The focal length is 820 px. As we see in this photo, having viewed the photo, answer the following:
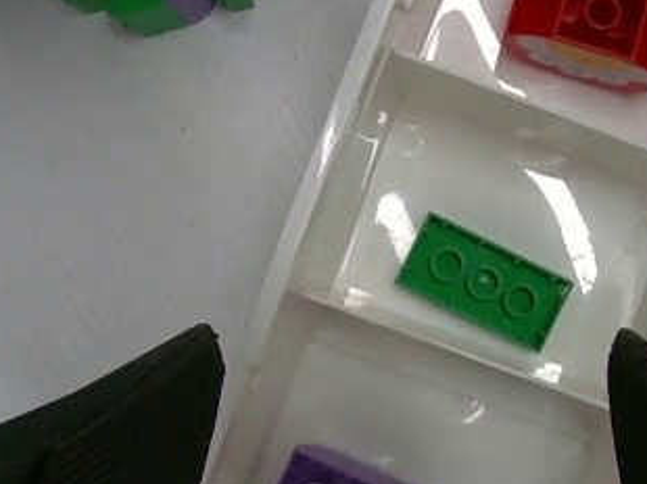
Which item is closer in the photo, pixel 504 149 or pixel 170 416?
pixel 170 416

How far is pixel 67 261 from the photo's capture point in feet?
1.163

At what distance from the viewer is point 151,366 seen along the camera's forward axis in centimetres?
12.8

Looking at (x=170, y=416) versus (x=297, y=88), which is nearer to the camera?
(x=170, y=416)

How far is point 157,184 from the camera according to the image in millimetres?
351

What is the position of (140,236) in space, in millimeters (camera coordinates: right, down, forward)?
(-74, -2, 351)

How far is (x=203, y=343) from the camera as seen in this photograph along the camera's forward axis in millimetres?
149

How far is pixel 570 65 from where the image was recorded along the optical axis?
30.9cm

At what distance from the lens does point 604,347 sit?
0.323 m

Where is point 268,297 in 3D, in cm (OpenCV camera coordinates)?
(-1.6, 1.7, 25.0)

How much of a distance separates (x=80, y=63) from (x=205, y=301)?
0.111 m

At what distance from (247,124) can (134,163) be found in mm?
49

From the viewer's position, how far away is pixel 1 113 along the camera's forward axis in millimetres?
359

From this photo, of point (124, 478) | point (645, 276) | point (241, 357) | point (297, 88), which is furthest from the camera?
point (297, 88)

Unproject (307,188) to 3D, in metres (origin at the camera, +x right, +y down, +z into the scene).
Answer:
(-0.004, -0.016, 0.250)

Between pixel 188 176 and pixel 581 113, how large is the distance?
164 mm

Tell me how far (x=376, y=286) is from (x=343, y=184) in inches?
2.64

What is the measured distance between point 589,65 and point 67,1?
206 millimetres

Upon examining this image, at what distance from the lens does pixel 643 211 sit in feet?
1.057

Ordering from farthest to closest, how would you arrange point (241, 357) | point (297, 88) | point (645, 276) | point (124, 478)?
point (297, 88) → point (645, 276) → point (241, 357) → point (124, 478)

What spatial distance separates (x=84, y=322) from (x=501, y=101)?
0.194 metres

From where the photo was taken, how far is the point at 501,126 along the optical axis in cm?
31.7

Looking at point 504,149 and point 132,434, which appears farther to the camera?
point 504,149
